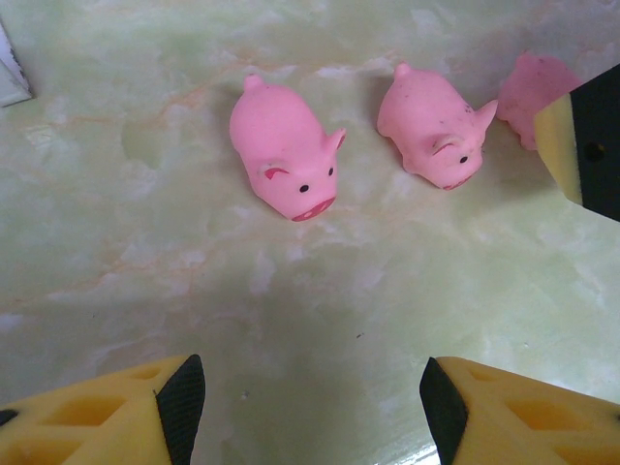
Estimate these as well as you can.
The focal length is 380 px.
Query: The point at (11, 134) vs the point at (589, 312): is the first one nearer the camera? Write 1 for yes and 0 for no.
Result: 1
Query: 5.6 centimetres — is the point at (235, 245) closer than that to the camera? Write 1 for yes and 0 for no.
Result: 0
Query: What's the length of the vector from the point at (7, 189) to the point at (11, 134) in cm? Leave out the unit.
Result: 2.0
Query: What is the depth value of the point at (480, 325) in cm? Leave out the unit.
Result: 14.5
